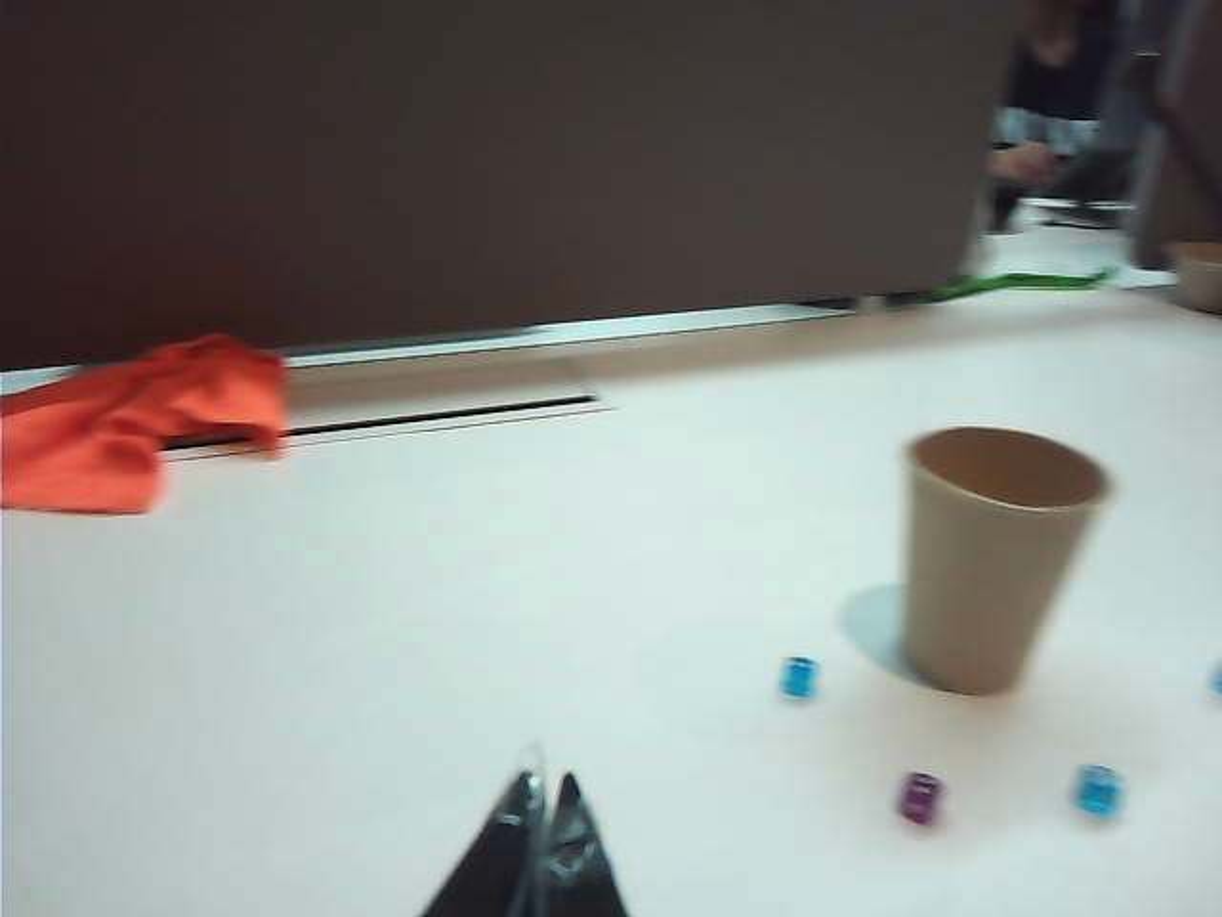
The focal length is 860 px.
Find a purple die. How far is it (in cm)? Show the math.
Location: (919, 801)
Endpoints: (914, 820), (925, 774)
Apparent size = sqrt((925 - 914)^2 + (820 - 774)^2) = 47 px
Real size ≈ 1.6 cm
Distance from the camera = focal length * real size / apparent size = 860 * 1.6 / 47 = 29.3 cm
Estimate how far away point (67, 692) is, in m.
0.354
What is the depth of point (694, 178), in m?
0.714
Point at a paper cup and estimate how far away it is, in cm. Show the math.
Location: (986, 574)
Endpoints: (1002, 691), (1008, 429)
Apparent size = sqrt((1008 - 1002)^2 + (691 - 429)^2) = 262 px
Real size ≈ 10.8 cm
Distance from the camera = focal length * real size / apparent size = 860 * 10.8 / 262 = 35.5 cm
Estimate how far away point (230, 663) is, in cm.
37.1
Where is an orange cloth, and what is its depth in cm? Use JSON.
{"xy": [83, 438], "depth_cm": 53.8}
